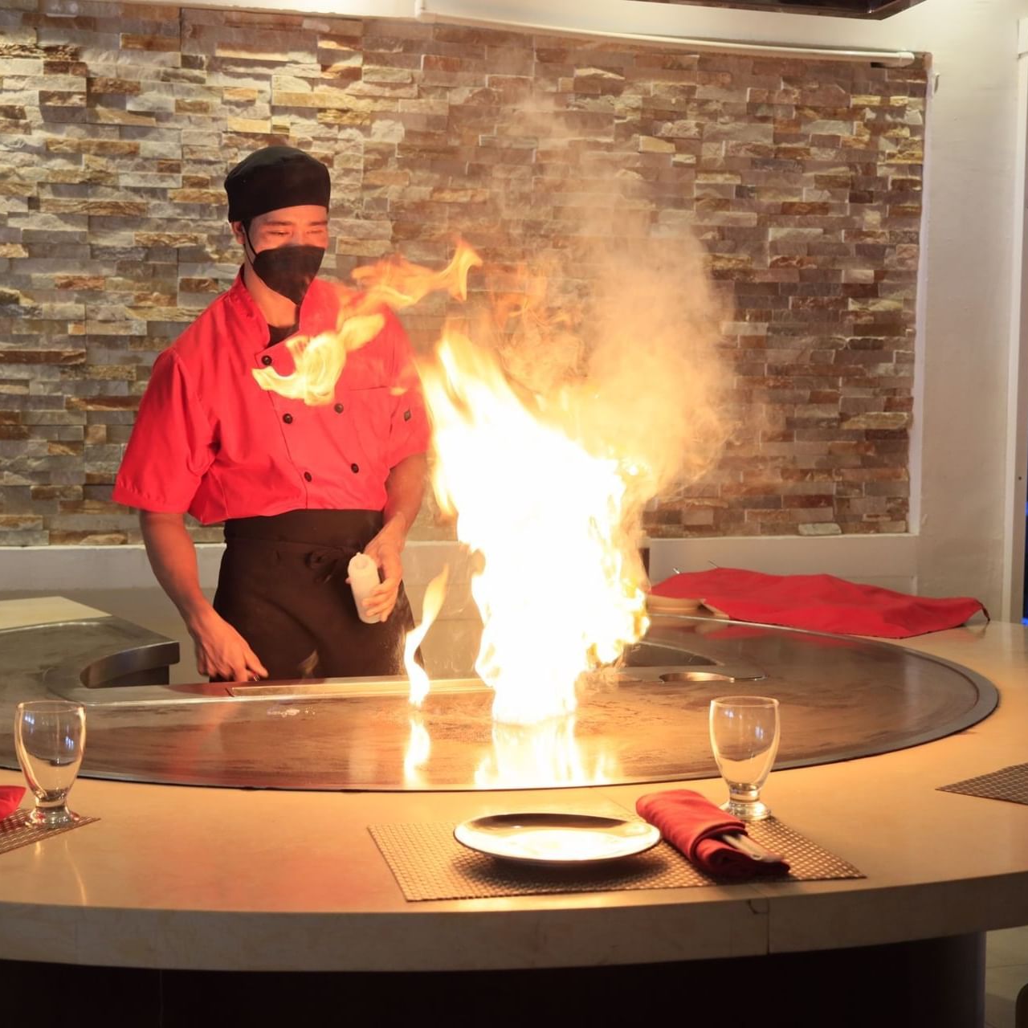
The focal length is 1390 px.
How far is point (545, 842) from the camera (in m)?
1.371
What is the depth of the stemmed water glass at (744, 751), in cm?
146.2
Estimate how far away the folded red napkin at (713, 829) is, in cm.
134.0
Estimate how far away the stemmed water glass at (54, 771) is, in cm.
147.3
